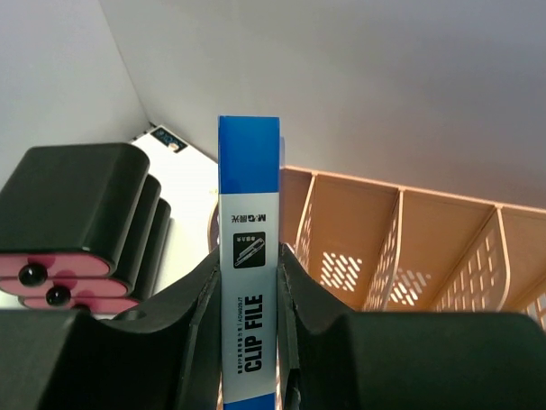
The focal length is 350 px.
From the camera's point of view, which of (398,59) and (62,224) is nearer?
(398,59)

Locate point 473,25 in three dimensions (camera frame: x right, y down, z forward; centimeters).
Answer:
(16.4, -14.7, 29.1)

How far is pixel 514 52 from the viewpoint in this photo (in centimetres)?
28.3

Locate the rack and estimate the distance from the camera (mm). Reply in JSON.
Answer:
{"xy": [413, 252], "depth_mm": 375}

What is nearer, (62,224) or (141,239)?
(62,224)

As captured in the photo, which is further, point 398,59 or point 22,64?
point 22,64

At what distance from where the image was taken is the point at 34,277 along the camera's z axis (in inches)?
16.48

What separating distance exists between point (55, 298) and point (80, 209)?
12.7 cm

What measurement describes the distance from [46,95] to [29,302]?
416 mm

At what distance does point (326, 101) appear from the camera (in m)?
0.45

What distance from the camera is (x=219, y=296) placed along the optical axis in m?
0.11

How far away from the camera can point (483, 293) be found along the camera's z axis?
30.0 centimetres

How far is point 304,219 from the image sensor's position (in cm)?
29.9

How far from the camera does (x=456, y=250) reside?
35.7 centimetres

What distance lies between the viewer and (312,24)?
396 millimetres

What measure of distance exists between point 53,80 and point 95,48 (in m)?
0.11

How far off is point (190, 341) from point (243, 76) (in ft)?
1.67

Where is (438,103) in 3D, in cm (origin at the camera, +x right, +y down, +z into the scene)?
(16.4, -10.1, 35.1)
